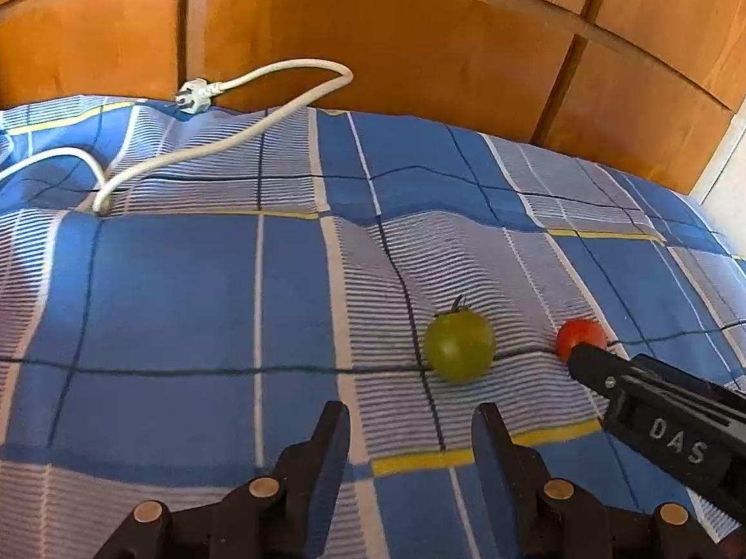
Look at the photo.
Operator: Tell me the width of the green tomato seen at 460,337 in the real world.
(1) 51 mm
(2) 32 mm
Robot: (2)
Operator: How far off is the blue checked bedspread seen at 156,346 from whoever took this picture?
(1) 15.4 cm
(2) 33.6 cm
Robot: (1)
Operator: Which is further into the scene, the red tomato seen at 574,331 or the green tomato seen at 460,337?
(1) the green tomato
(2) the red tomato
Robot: (2)
